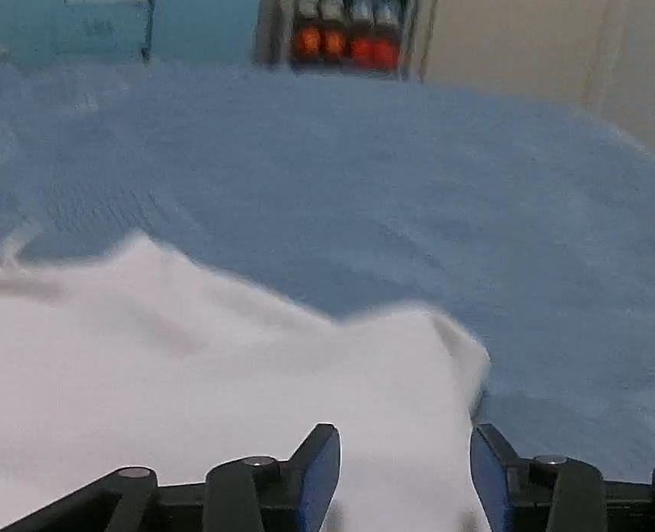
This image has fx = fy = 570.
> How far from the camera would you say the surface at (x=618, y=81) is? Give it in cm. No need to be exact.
Its depth is about 203 centimeters.
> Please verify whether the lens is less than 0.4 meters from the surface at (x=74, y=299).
yes
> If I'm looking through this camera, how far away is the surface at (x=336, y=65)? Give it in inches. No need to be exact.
That's 85 inches.
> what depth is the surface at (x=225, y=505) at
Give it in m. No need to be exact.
Estimated at 0.08 meters.
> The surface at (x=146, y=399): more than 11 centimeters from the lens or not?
yes
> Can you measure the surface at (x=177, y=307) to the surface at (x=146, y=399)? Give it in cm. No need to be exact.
Best guess: 7 centimeters.
